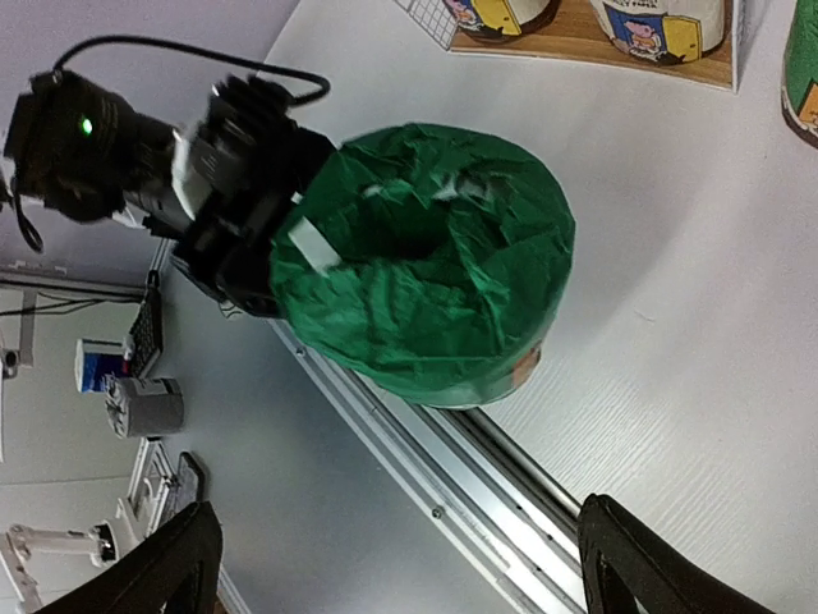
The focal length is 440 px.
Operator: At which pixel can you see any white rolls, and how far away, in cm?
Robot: (639,26), 24.0 centimetres
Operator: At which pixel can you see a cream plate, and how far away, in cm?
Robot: not found
